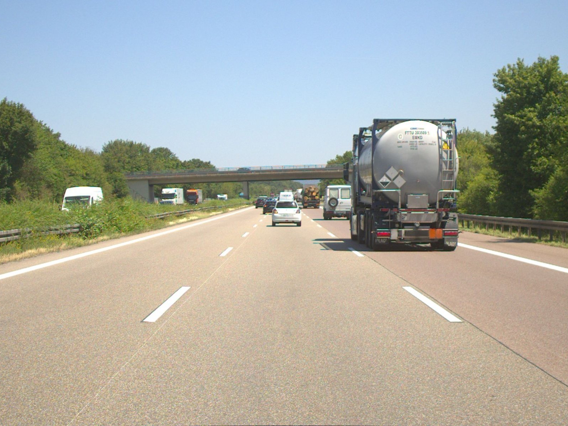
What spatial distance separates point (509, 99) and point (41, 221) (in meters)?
35.7

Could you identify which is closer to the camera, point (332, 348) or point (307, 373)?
point (307, 373)

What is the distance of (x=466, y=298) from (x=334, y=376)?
26.9 feet

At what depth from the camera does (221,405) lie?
8975 millimetres

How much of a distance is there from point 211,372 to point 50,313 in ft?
20.3

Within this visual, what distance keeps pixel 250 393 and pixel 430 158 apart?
25493 millimetres

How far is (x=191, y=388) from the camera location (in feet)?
31.9

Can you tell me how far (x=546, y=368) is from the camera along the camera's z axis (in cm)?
1103

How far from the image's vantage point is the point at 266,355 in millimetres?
11805

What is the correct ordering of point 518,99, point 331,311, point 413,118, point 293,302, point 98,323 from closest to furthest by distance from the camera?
point 98,323 < point 331,311 < point 293,302 < point 413,118 < point 518,99

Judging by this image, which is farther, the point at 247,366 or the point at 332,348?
the point at 332,348

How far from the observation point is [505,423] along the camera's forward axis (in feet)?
27.2

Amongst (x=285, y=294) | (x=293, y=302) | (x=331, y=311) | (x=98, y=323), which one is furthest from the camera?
(x=285, y=294)

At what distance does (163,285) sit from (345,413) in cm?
1251

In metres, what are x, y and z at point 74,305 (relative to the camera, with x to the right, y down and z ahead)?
(-2.96, 1.30, 17.22)

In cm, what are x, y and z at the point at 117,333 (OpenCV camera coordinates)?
(-187, 134, 1369)

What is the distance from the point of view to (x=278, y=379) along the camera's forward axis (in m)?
10.4

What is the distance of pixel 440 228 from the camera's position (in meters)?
34.6

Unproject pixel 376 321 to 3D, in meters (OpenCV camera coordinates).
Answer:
(1.15, 1.34, 15.12)

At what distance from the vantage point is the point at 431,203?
113ft

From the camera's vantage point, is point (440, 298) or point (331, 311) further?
point (440, 298)

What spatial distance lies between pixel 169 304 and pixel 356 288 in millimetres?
4449

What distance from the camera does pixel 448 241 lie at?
34.7 m
